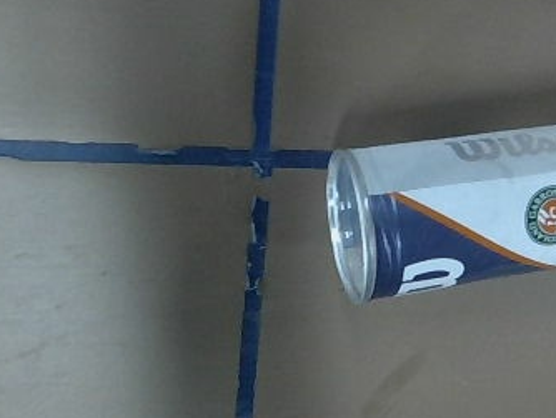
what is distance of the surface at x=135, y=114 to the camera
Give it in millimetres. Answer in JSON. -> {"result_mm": 385}
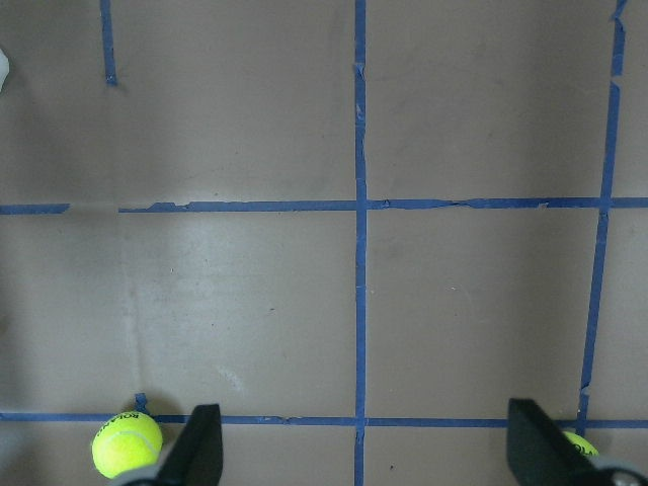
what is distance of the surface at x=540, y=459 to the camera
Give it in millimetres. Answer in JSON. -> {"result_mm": 123}
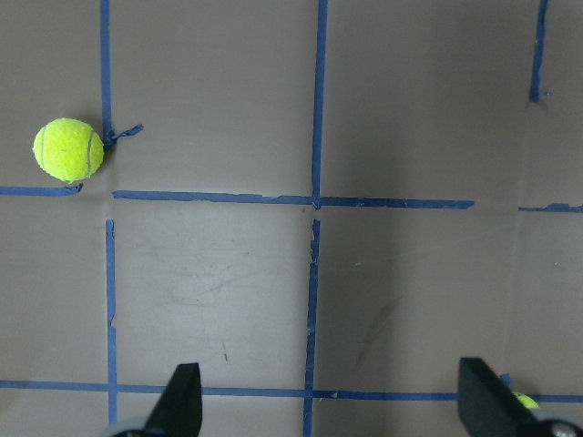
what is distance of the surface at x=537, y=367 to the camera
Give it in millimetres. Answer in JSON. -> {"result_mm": 518}
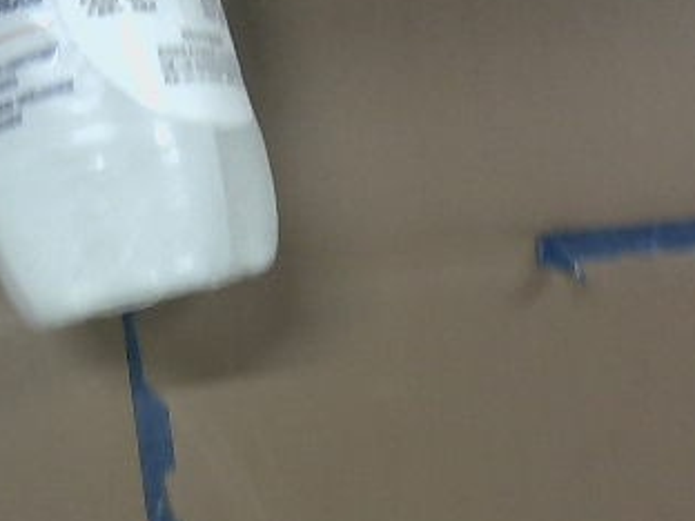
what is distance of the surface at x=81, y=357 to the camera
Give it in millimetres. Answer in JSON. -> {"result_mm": 291}
